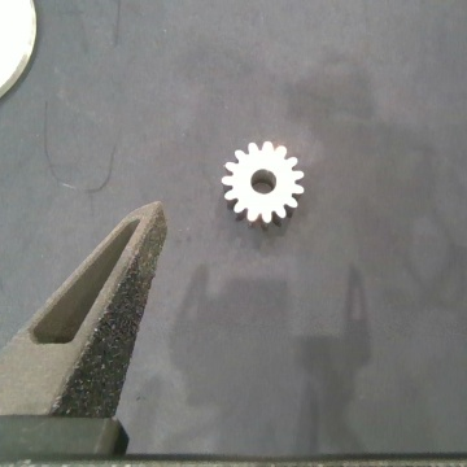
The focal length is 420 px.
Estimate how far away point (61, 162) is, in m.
0.277
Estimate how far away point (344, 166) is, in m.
0.293
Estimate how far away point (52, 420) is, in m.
0.064
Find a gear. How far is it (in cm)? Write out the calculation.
Location: (263, 192)
Opposite edges: (239, 215), (285, 152)
Size in pixels = sqrt((285 - 239)^2 + (215 - 152)^2) = 78 px
Actual size ≈ 4.8 cm
Depth = focal length * actual size / size in pixels = 420 * 4.8 / 78 = 25.8 cm
